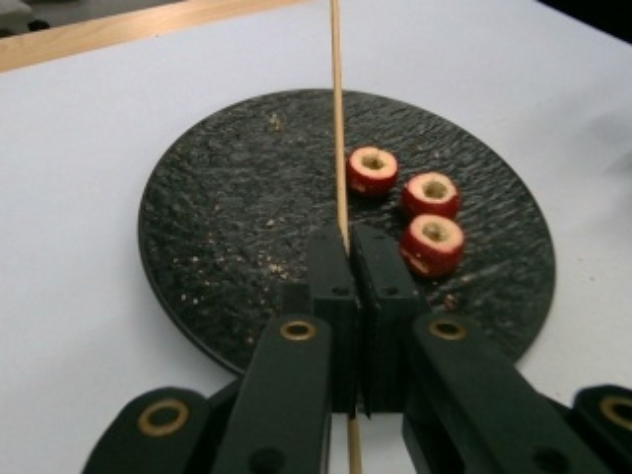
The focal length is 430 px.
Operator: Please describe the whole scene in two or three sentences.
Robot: A round, textured black plate rests on a white surface, with three red-skinned, pale-topped pieces on its right side and light crumbs scattered across it. In the foreground, the dark jaws of a gripper grasp a slender wooden stick. A strip of light wood is visible at the upper left edge.
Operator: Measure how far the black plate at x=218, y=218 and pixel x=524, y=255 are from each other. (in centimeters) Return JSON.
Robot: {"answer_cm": 15.5}
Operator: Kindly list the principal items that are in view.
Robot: Gripper, wooden stick, black plate, three red pieces, white surface
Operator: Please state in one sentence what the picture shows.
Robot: A dark gripper holds a thin wooden stick over a round black plate bearing three small red, fruit-like pieces with hollowed centres.
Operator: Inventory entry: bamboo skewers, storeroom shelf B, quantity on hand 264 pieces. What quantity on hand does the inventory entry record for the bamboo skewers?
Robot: 264 pieces
